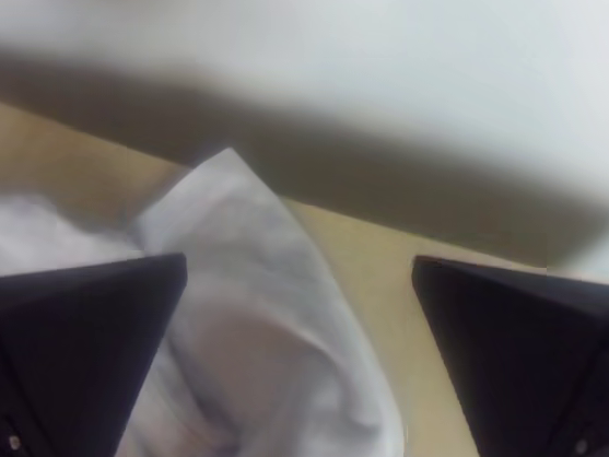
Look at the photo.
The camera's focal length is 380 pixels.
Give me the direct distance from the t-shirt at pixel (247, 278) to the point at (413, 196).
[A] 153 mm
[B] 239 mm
[B]
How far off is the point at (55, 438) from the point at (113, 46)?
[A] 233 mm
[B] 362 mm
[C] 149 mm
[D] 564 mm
[B]
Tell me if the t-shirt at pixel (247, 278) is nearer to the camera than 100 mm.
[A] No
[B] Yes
[A]
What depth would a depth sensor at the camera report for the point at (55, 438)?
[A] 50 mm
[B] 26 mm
[A]
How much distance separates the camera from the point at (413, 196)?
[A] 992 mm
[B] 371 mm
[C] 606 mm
[B]
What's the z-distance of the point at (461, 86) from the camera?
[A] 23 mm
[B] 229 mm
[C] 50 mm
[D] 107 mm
[B]
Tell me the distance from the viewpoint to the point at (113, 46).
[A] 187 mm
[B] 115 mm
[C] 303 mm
[C]
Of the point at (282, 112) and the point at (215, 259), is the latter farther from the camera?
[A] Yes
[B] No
[B]
